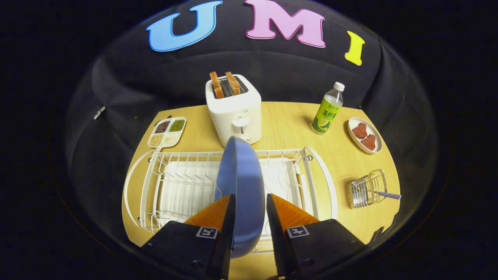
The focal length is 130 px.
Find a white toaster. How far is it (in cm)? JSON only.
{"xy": [233, 112], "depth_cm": 24.4}
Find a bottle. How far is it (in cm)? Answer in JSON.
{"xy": [327, 111], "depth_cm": 31.6}
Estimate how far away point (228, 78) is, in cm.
28.9
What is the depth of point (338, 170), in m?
0.318
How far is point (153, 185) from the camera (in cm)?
27.2
